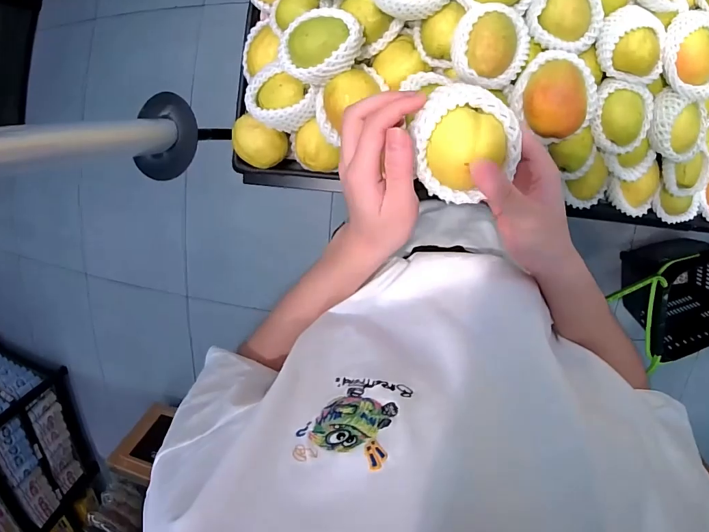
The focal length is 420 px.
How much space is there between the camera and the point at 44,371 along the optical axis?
1.798 m

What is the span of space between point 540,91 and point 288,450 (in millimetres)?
383

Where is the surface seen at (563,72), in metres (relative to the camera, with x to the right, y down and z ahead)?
(0.208, -0.191, 0.349)

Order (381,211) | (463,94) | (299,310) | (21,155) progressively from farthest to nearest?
(21,155) > (299,310) > (381,211) > (463,94)

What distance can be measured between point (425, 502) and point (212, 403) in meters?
0.178

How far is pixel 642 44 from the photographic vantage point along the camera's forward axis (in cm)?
31.4

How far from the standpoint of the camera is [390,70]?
0.437 metres

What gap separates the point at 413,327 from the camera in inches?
14.11

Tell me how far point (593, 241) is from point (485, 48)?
1134 millimetres

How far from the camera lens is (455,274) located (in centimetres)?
40.1

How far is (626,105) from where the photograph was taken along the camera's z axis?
0.362 m

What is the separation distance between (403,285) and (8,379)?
238.2 cm

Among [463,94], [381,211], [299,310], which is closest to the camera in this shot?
[463,94]

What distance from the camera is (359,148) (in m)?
0.313

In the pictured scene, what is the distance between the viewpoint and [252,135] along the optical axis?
1.598ft

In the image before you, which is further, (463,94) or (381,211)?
(381,211)

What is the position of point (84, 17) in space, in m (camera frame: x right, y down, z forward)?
(-1.261, -1.062, 1.357)

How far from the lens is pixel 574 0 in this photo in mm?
320

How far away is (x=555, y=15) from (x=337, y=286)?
13.78 inches

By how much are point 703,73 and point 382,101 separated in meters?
0.381

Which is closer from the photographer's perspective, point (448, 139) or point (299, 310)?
point (448, 139)

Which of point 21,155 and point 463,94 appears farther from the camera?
point 21,155

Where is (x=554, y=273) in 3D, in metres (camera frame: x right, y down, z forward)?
(0.176, 0.009, 0.343)
